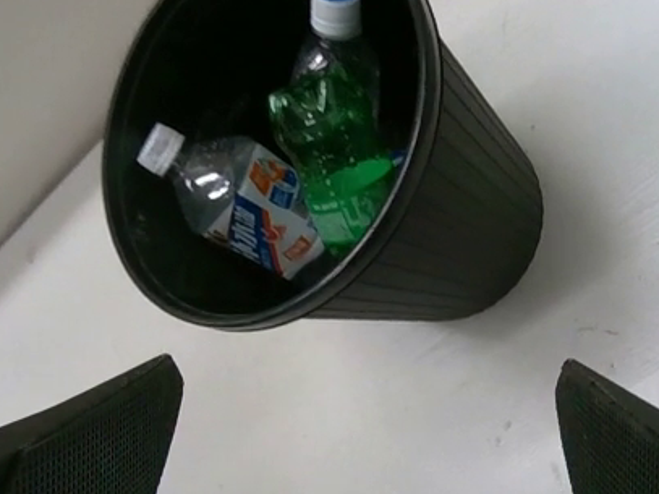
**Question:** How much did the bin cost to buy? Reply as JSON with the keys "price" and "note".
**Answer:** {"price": null, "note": "The price can't be told from the photo."}

**Question:** How far are the gripper fingertips from the green bottle at 331,117? Tell me briefly.
**Answer:** Distance is 272mm.

**Question:** What is the depth gap between the gripper fingertips and the labelled bottle at 256,217, along the approach direction only? Tell me briefly.
**Answer:** 224mm ahead.

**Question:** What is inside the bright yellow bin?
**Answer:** The bin is black rather than yellow, and it holds plastic bottles.

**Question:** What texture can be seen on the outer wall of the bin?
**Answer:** Fine parallel ridges

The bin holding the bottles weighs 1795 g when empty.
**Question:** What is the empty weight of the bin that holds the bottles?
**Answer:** The bin weighs 1795 g when empty.

**Question:** Looking at the image, how far left or right of the fingertips is the labelled bottle at 256,217? Tell me briefly.
**Answer:** Around 85mm to the left.

